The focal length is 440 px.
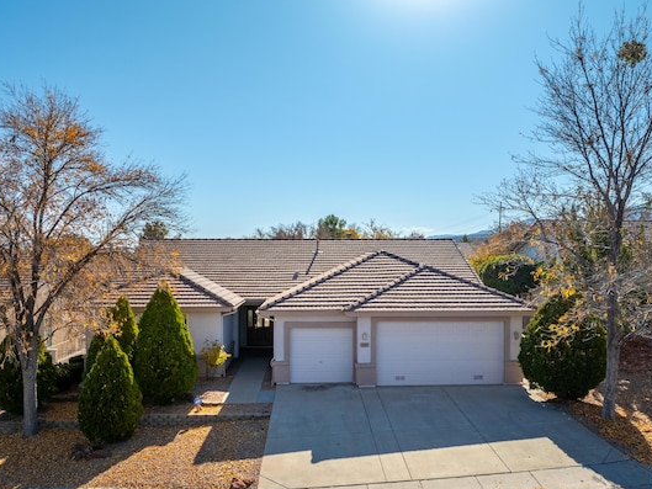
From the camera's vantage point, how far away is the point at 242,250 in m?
21.7

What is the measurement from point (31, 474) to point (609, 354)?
42.7 ft

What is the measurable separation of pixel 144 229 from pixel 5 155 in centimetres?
327

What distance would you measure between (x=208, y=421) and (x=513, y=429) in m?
7.50

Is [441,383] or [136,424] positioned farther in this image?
[441,383]

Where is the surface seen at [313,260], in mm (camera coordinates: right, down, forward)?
(-564, 779, 20753)

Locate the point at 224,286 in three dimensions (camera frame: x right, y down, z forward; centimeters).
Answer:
(-420, 177, 1851)

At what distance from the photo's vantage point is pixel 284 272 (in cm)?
1967

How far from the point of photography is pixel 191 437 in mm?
10384

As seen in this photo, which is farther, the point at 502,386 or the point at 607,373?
the point at 502,386

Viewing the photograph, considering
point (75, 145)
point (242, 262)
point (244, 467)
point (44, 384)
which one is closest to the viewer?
point (244, 467)

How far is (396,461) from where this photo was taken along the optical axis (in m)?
8.64

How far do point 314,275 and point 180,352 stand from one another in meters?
7.89

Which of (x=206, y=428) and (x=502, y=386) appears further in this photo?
(x=502, y=386)

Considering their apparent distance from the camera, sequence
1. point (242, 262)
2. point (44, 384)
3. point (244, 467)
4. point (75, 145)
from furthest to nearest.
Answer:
point (242, 262), point (44, 384), point (75, 145), point (244, 467)

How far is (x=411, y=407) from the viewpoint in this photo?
461 inches

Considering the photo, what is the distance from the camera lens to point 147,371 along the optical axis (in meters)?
12.2

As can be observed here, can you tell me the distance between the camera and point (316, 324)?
14.0 meters

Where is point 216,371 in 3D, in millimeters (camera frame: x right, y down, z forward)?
(-3780, 4405, 15234)

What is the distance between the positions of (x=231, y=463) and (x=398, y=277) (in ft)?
28.7

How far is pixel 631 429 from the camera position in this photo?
9.80m

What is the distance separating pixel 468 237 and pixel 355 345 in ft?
229

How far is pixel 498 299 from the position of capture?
549 inches
